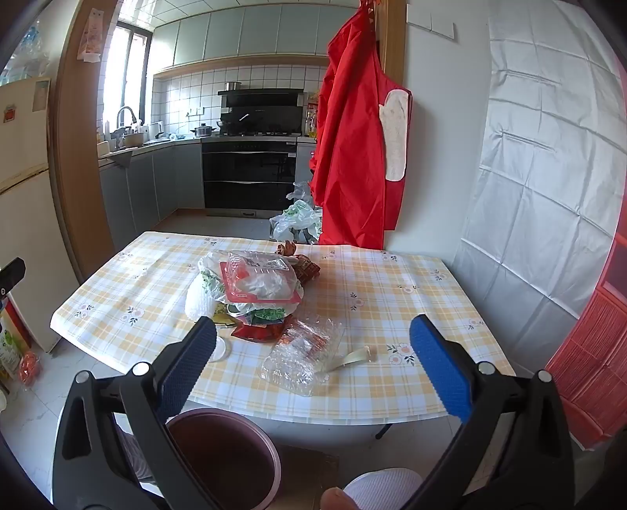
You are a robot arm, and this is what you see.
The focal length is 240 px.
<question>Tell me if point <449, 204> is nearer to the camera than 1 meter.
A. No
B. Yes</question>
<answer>B. Yes</answer>
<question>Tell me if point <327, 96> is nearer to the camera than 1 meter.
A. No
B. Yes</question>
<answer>B. Yes</answer>
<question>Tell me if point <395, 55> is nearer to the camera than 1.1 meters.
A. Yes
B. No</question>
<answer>A. Yes</answer>
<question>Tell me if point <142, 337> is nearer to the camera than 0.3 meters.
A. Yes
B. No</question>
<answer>B. No</answer>
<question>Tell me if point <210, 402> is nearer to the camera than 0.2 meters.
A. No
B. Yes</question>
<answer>A. No</answer>
